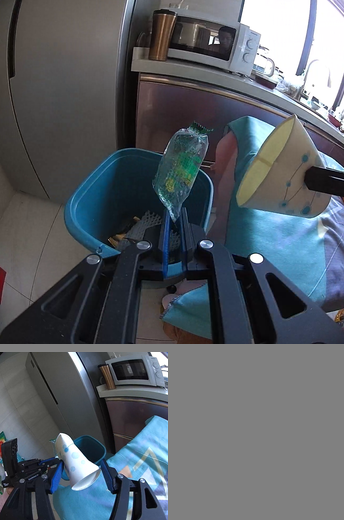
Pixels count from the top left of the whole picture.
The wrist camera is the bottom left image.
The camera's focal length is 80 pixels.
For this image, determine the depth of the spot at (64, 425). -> About 110.3 centimetres.
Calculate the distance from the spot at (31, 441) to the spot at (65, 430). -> About 60.5 centimetres.
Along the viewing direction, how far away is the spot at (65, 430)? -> About 120.2 centimetres.
